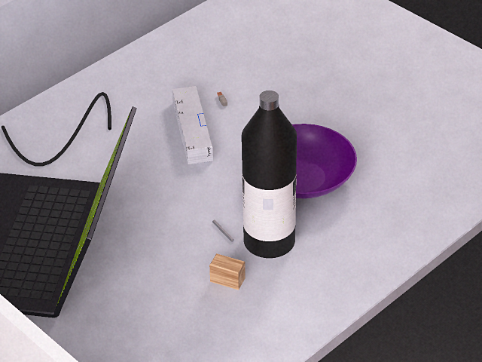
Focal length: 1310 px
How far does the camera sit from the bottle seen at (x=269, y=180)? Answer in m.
about 2.08 meters

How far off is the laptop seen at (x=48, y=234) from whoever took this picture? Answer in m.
about 2.23 meters

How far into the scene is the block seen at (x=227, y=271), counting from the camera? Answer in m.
about 2.12 meters

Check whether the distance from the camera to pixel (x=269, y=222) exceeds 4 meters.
no

